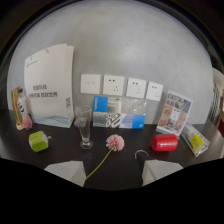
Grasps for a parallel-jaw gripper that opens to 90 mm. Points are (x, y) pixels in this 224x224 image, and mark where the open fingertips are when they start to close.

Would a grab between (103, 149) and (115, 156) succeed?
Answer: Yes

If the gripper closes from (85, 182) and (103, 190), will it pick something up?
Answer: No

